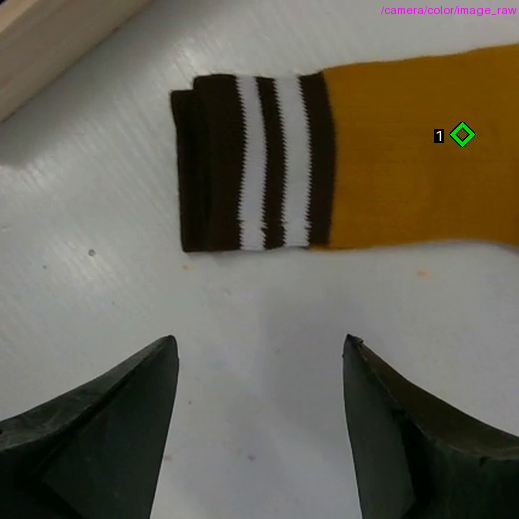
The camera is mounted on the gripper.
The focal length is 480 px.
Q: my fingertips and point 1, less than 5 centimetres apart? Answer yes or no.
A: No
